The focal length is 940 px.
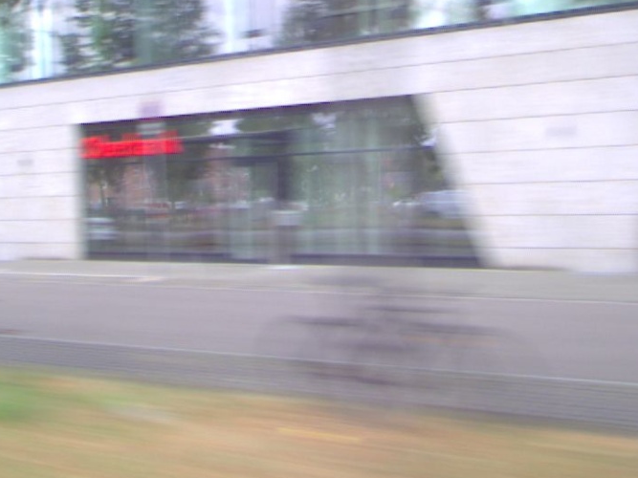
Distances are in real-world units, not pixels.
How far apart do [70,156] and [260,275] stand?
8.56 m

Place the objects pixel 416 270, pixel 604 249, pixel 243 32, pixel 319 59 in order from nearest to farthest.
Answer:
pixel 604 249 < pixel 416 270 < pixel 319 59 < pixel 243 32

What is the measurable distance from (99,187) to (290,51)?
7.07 metres

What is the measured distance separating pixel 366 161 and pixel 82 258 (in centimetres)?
2041

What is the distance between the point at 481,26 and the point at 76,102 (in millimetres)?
11494

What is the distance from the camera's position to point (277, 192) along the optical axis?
21571 millimetres

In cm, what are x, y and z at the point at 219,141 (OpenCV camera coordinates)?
(-221, -211, 2090)

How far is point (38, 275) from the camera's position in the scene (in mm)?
20681

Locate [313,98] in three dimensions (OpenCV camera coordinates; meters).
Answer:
(-0.13, -2.98, 20.77)

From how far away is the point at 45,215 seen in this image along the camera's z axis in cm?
2572

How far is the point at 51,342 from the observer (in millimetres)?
11317

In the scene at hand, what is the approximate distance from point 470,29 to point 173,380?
42.3 feet

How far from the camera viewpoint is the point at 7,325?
13.3 meters

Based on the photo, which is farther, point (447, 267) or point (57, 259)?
point (57, 259)

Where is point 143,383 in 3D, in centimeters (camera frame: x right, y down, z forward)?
(-144, 114, 770)

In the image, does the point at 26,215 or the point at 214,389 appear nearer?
the point at 214,389

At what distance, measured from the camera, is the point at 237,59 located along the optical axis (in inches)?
864

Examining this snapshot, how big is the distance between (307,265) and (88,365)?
12032mm

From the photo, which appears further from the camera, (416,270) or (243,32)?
(243,32)

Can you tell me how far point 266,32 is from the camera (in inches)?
853

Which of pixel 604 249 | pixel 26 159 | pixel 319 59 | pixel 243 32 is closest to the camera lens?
pixel 604 249

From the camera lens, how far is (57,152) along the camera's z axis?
83.2 feet

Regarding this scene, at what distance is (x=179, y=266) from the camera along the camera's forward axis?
22.3m
